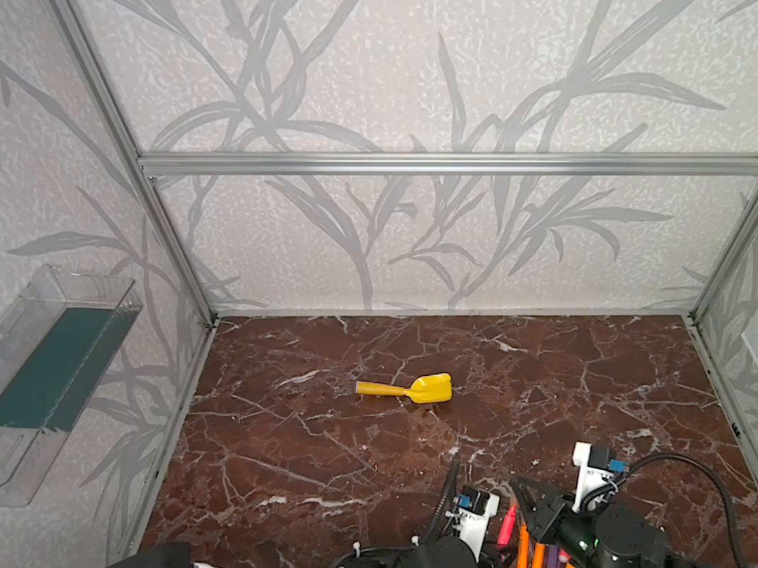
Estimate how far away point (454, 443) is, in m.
1.018
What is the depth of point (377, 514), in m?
0.928
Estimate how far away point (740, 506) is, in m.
0.932
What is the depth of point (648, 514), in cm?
92.6
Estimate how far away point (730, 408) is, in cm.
111.0
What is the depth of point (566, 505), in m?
0.649
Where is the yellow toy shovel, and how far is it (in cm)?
(431, 388), 109.9 cm
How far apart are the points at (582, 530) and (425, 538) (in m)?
0.207
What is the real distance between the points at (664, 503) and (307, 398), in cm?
72.2
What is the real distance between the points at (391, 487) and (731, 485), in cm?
63.5
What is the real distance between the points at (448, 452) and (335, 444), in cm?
22.2
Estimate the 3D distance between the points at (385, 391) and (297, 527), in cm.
32.0
